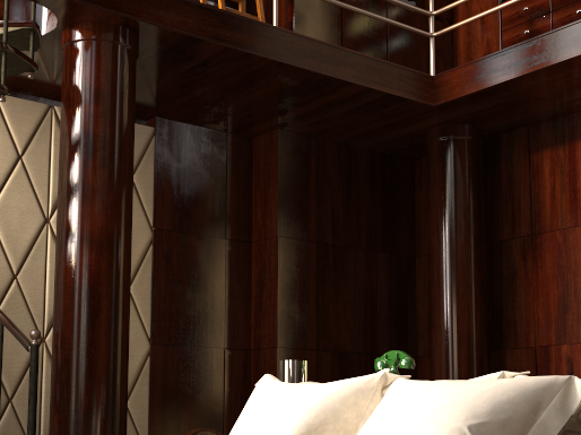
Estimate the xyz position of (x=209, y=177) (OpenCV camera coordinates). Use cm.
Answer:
(-45, -22, 557)

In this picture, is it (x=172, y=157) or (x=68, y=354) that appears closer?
(x=68, y=354)

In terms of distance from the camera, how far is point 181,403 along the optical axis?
5.21m

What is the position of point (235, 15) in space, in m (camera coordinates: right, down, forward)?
(-0.24, -0.89, 4.52)

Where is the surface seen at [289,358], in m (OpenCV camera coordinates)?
(0.00, 0.77, 5.39)

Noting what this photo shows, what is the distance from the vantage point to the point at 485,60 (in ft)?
16.4

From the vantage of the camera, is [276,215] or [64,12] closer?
[64,12]

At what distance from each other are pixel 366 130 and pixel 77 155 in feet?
6.64

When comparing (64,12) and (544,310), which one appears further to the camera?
(544,310)

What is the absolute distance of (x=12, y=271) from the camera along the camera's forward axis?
4787 millimetres

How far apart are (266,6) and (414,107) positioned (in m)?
1.08

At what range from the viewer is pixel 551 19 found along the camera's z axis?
5742mm

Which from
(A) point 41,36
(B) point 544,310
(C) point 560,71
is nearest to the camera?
(A) point 41,36

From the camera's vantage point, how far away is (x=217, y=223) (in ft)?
18.2

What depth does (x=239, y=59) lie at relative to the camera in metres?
4.61

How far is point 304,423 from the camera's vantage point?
7.48ft

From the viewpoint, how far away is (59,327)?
4.00 meters

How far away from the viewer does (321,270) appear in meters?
5.63

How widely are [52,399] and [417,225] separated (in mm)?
2862

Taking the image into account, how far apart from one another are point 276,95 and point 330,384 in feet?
9.62

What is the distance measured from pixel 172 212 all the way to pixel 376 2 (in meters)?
1.79

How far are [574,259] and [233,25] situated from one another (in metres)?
2.13

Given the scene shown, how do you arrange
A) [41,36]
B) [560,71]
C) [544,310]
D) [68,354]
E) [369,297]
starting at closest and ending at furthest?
[68,354]
[41,36]
[560,71]
[544,310]
[369,297]
